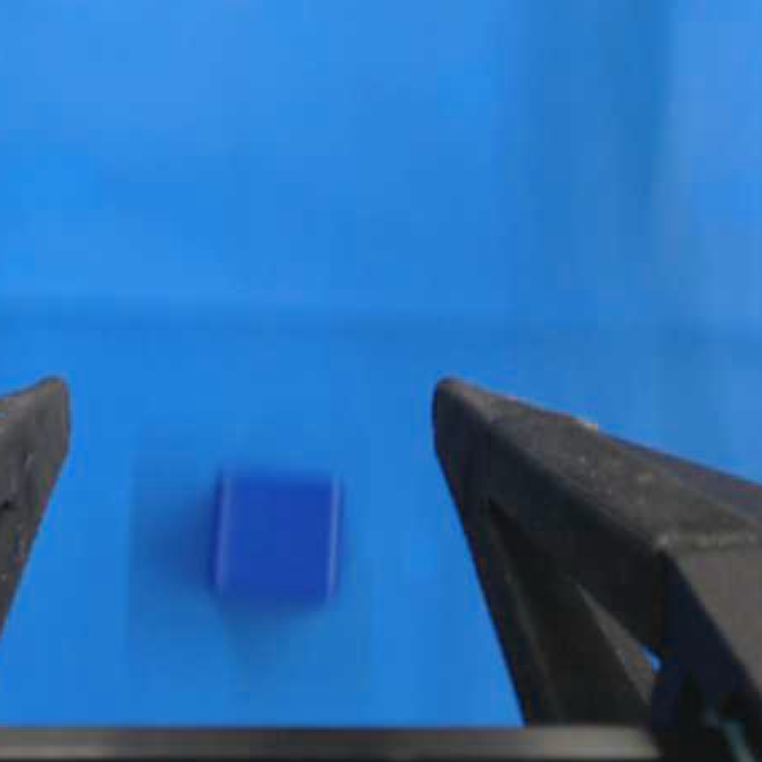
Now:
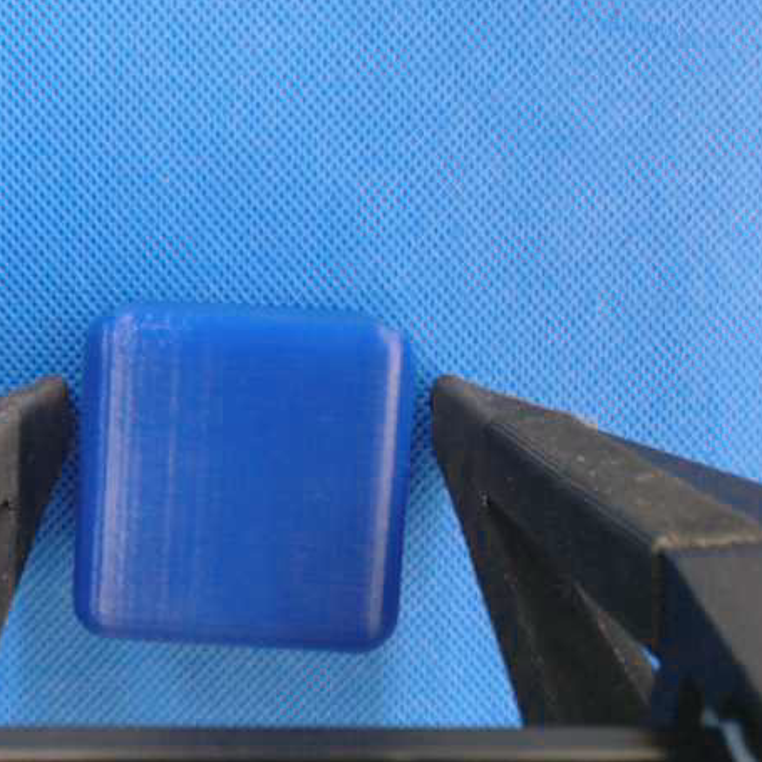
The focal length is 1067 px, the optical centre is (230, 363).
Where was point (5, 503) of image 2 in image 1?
on the gripper
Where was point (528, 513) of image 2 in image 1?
on the gripper
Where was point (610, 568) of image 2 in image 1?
on the gripper
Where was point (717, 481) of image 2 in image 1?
on the gripper
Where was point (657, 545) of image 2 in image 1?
on the gripper
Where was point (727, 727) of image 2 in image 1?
on the gripper
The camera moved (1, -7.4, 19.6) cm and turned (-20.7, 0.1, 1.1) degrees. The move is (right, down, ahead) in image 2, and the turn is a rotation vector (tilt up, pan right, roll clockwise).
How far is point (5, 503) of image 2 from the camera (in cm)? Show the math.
In image 1: it moves with the camera, so can't triangulate
Depth: about 14.2 cm
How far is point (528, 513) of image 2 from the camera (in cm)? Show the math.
In image 1: it moves with the camera, so can't triangulate
Depth: about 12.2 cm
